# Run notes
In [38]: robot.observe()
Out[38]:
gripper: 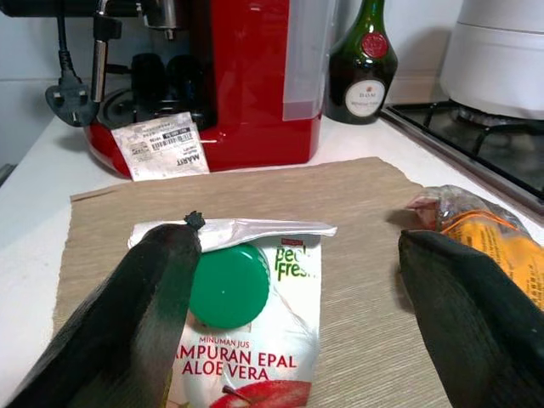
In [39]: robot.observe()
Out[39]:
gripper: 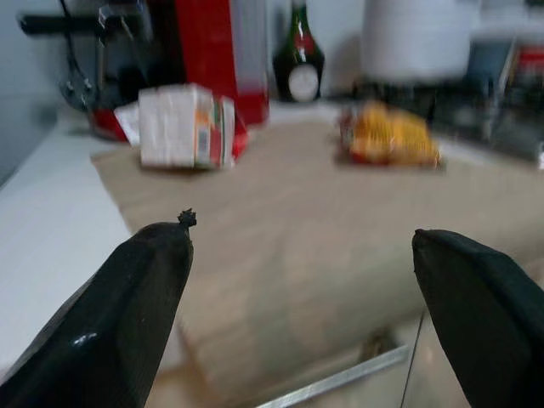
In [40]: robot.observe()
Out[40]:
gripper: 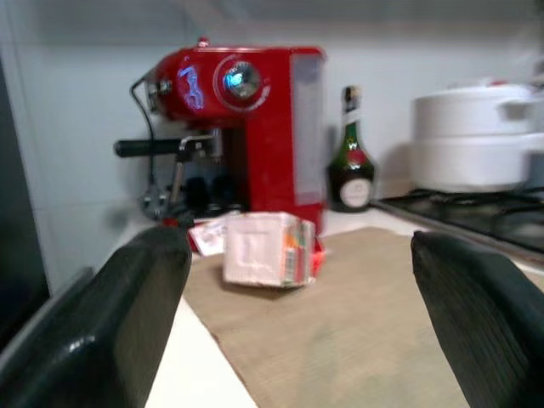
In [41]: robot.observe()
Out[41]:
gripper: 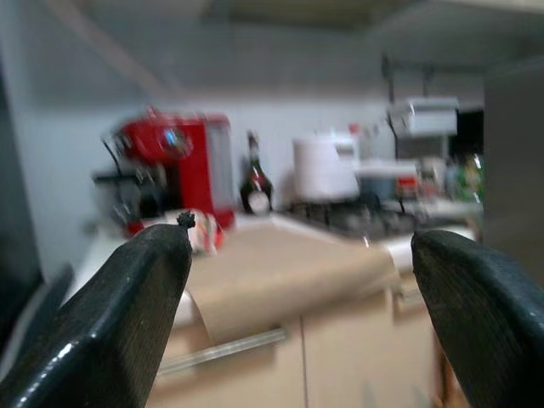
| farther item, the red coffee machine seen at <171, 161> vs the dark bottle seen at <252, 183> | The dark bottle |
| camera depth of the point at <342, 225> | 0.798 meters |
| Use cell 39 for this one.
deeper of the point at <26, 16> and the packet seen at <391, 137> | The point at <26, 16> |
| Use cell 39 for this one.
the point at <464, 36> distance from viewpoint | 0.557 meters |
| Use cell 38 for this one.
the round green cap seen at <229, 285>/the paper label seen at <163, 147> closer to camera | The round green cap |
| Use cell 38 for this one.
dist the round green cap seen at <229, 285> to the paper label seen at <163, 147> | 0.251 meters |
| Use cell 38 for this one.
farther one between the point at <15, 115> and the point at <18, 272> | The point at <15, 115> |
